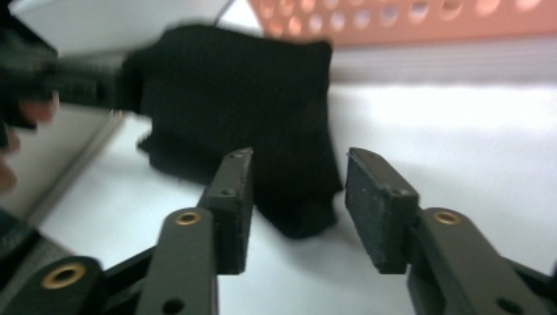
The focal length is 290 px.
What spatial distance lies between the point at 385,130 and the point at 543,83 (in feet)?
0.221

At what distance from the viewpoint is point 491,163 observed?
0.113 meters

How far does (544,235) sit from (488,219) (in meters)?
0.015

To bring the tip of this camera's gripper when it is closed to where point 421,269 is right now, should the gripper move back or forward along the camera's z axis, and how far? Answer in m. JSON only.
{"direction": "back", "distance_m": 0.049}

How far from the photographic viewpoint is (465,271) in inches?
1.98

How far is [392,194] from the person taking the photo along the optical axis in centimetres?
6.7

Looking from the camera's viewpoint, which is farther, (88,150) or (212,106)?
(88,150)

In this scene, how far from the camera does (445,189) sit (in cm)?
11.5

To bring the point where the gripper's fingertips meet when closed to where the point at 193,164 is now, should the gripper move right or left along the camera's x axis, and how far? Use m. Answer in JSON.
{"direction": "left", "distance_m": 0.055}

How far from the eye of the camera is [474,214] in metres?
0.106

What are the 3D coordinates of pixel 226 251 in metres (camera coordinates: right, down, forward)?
(-0.012, 0.023, 0.069)

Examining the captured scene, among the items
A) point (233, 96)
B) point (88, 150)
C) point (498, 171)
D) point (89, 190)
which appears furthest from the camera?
point (88, 150)

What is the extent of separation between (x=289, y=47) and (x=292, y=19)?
4.1 centimetres

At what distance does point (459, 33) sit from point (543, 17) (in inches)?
1.27

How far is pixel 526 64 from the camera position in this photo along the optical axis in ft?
0.432

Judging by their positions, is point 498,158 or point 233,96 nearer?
point 498,158

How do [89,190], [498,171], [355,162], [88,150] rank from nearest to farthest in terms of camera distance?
[355,162]
[498,171]
[89,190]
[88,150]

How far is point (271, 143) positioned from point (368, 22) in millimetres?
97

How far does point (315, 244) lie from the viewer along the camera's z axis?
4.79 inches

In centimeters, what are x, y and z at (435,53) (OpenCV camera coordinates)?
(8.7, -5.8, 15.7)

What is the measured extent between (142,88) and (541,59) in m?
0.197

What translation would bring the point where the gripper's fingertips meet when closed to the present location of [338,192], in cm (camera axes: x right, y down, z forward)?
(1.5, 0.7, 0.1)

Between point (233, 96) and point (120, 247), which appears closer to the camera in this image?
point (233, 96)

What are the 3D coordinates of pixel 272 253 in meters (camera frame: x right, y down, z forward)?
(-0.002, 0.043, 0.128)

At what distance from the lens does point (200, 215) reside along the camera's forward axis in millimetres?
66

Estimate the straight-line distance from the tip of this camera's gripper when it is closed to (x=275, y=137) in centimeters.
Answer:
3.0

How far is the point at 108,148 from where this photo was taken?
236 millimetres
